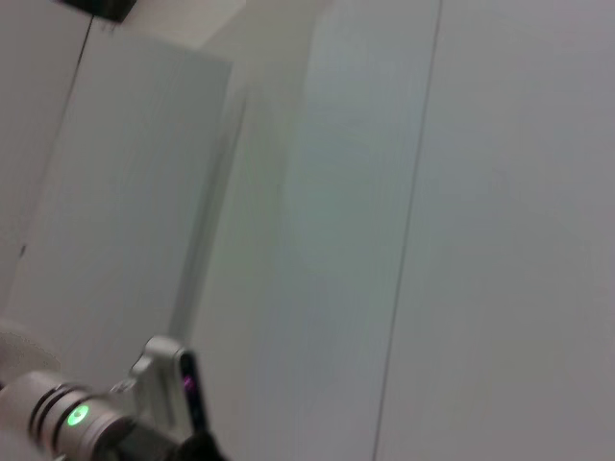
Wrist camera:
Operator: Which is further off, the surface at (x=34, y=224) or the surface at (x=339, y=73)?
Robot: surface at (x=34, y=224)
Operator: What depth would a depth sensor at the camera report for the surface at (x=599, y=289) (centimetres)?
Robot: 54.1
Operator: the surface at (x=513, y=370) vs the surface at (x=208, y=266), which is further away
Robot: surface at (x=208, y=266)
